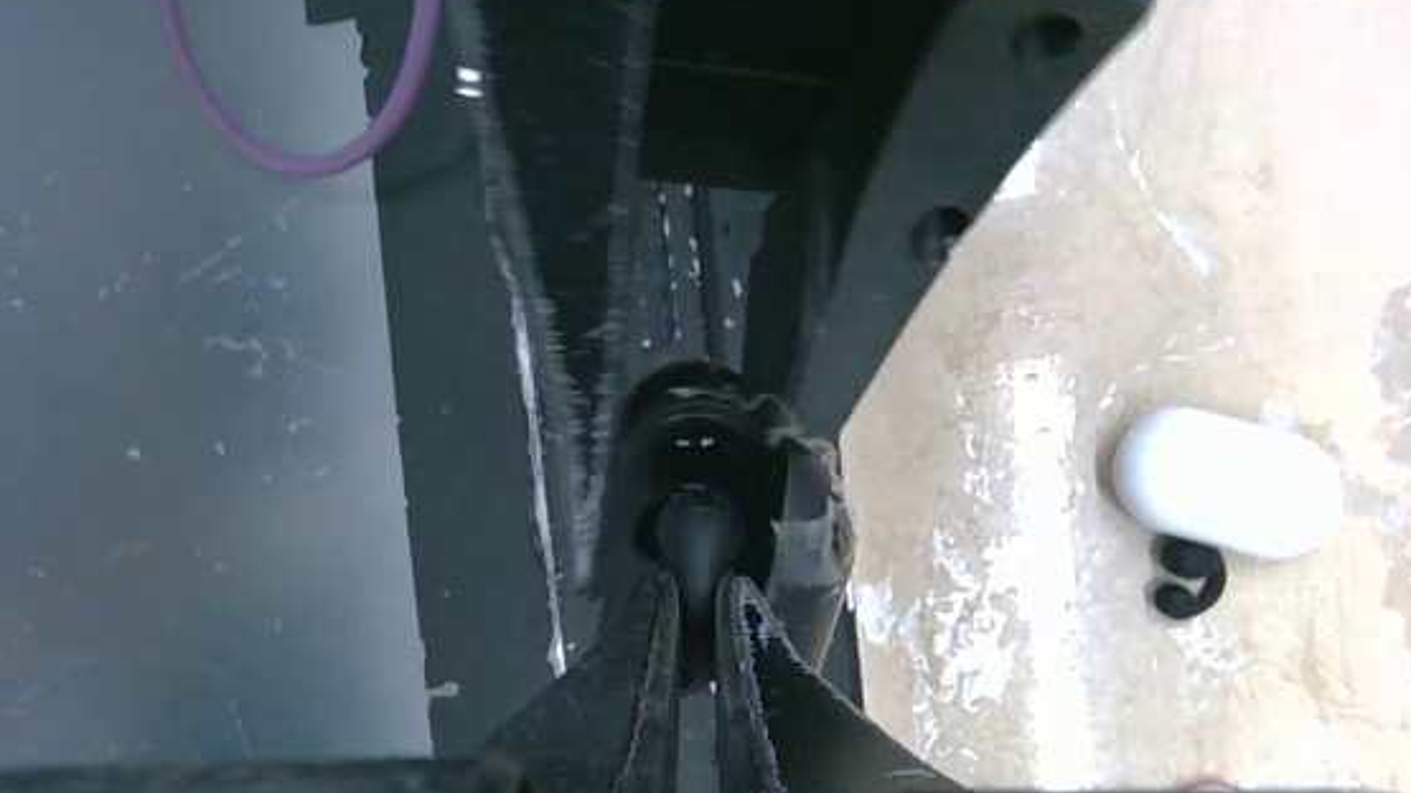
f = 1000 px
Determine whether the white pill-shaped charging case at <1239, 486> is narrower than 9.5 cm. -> yes
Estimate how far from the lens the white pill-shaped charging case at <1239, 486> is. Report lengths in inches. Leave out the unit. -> 11.8
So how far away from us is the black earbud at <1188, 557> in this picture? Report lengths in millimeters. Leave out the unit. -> 315
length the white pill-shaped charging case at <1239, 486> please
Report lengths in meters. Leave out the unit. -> 0.068
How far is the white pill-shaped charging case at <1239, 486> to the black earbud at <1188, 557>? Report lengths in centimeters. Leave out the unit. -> 2.9
